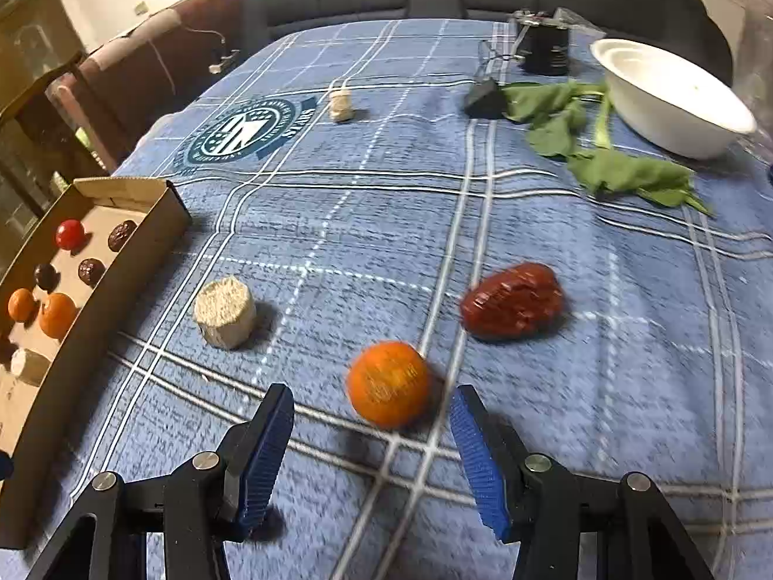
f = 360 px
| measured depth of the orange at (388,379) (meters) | 0.120 |
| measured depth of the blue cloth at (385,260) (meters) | 0.178 |
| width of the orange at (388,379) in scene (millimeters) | 29 |
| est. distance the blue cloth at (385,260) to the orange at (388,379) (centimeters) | 7.4 |
